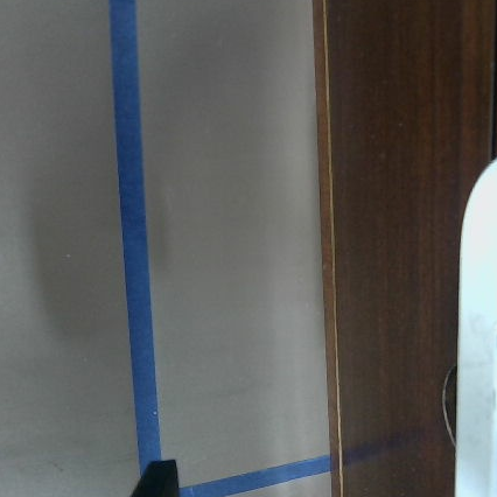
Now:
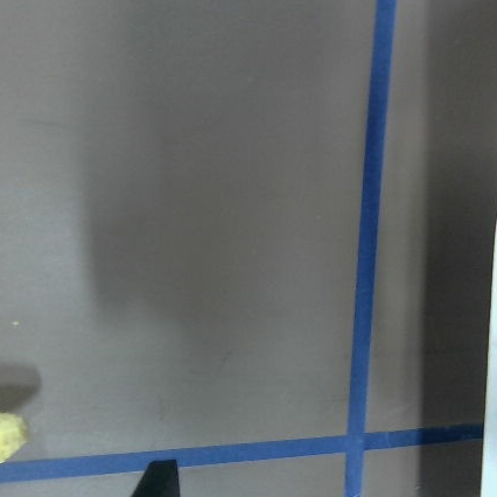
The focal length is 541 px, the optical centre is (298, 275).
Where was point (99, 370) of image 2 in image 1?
out of view
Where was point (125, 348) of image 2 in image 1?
out of view
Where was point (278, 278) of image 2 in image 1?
[25, 331]
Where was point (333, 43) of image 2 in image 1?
[57, 52]
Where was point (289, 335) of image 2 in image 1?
[50, 395]
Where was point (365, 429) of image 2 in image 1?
hidden
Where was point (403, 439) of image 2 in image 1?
[211, 490]
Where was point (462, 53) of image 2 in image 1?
[226, 57]
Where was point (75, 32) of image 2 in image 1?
out of view
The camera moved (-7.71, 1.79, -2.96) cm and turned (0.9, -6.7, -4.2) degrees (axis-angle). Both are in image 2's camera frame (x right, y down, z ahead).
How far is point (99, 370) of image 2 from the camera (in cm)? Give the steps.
Same point in image 1: out of view, so can't triangulate
Estimated depth ≈ 24.8 cm
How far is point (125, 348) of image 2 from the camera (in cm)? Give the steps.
Same point in image 1: out of view, so can't triangulate
Estimated depth ≈ 24.9 cm
